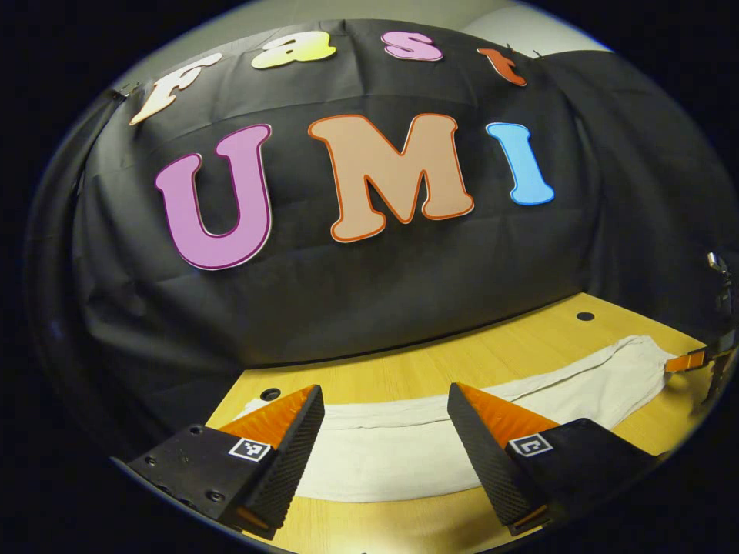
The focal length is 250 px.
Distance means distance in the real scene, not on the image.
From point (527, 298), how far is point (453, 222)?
0.337 meters

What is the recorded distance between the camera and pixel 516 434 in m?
0.069

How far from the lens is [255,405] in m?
0.467

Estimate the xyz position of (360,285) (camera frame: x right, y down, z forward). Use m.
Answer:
(-0.020, 0.020, 0.544)

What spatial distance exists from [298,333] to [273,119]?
1.805ft

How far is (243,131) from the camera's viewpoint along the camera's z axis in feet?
1.209

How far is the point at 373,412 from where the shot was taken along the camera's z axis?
409 millimetres

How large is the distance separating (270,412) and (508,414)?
11.8 cm

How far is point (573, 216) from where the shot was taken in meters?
0.536

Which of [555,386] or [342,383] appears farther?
[342,383]

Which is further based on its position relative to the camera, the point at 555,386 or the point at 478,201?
the point at 478,201

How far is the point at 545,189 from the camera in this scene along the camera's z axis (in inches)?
20.27

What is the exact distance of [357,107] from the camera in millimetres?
404

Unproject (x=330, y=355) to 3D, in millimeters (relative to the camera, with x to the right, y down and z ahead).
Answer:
(-102, 227, 599)

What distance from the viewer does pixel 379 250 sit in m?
0.525

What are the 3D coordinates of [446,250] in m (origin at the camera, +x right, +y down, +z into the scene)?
(0.176, -0.070, 0.540)

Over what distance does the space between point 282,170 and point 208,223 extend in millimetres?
198

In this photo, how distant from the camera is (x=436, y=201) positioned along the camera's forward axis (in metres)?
0.510

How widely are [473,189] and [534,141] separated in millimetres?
291

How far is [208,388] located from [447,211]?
0.858m
